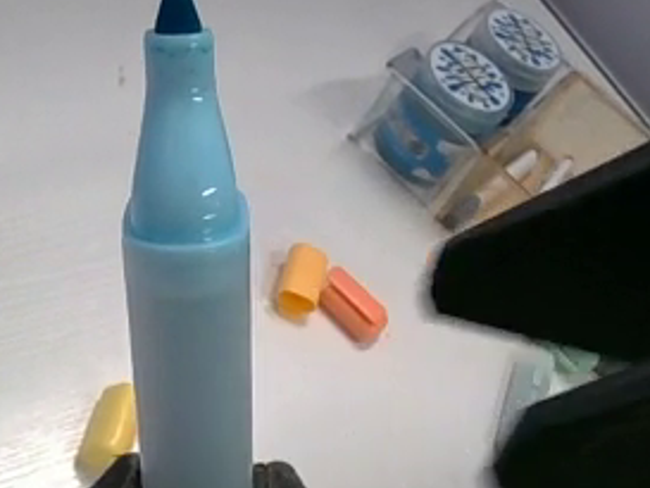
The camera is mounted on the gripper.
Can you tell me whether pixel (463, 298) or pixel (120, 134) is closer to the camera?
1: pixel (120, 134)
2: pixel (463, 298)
2
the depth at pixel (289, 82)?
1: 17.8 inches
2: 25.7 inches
2
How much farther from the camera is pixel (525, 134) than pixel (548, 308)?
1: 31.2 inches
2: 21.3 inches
2
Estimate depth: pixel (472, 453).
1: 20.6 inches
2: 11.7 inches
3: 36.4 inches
1
